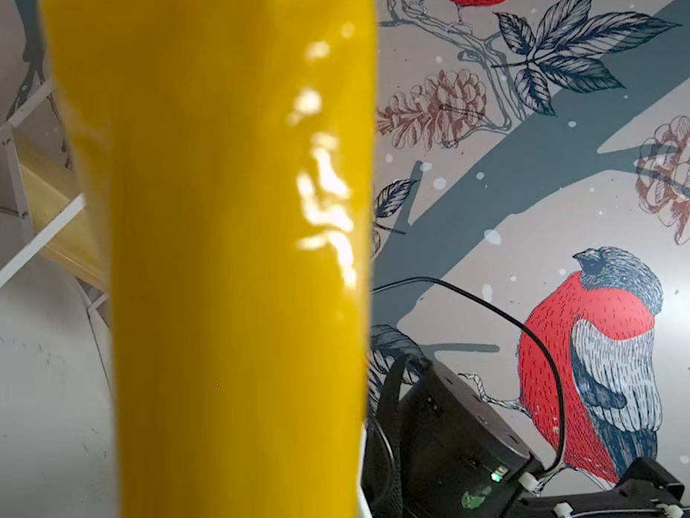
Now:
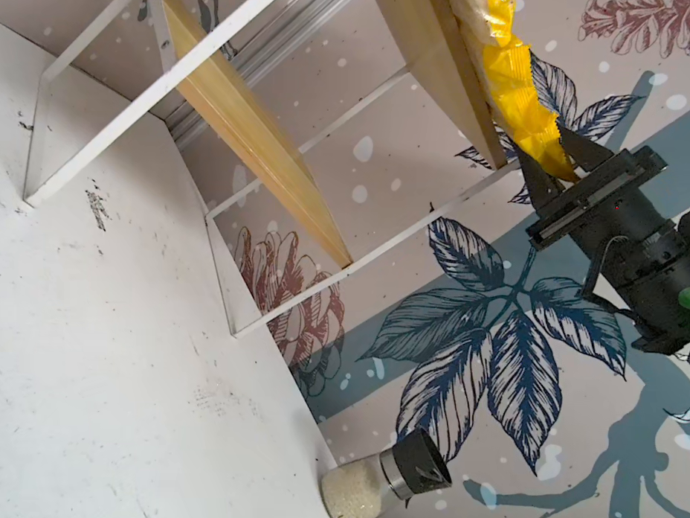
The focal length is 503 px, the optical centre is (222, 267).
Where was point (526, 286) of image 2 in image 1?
hidden
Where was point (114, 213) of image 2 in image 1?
out of view
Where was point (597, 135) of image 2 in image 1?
[391, 211]
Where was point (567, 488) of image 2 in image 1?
hidden
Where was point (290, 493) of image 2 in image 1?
out of view
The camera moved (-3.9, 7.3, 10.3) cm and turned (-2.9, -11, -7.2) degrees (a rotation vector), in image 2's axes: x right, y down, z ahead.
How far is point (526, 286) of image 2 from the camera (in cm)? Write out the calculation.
Match in image 1: hidden, so can't triangulate
Depth ≈ 62.9 cm
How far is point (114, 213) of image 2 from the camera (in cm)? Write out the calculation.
Match in image 1: out of view, so can't triangulate
Depth ≈ 52.0 cm
